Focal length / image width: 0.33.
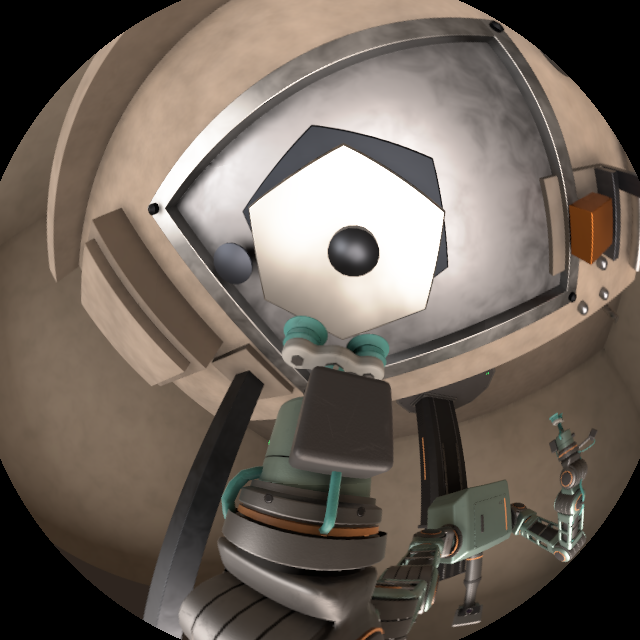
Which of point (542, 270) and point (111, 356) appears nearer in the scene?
point (542, 270)

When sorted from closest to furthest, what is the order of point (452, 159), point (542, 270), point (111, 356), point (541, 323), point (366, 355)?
point (366, 355), point (452, 159), point (542, 270), point (541, 323), point (111, 356)

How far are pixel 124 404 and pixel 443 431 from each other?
7.743 feet

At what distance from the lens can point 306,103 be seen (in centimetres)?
16.6

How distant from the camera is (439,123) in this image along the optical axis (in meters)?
0.152

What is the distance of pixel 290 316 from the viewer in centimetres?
38.0

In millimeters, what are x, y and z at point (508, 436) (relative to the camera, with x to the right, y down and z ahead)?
(1693, 1046, 1130)

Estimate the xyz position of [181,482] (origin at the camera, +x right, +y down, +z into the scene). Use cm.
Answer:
(-134.5, 157.8, 128.5)

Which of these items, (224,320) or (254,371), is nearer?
(224,320)

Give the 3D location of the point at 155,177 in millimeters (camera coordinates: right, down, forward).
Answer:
(-314, -272, 247)

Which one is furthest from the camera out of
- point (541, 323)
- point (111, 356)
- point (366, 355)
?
point (111, 356)

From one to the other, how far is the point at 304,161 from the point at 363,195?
3.53 inches

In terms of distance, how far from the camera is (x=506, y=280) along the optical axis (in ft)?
0.840

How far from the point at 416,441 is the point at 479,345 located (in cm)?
193.5

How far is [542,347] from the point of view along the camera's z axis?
90.6cm

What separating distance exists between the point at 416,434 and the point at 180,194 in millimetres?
2381

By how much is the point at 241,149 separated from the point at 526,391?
96.14 inches

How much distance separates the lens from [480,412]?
4.724 ft

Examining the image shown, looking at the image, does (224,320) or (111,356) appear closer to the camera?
(224,320)

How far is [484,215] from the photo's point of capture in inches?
8.28

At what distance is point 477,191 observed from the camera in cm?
19.4

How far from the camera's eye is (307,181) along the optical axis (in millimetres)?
186

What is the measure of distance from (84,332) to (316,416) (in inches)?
90.08
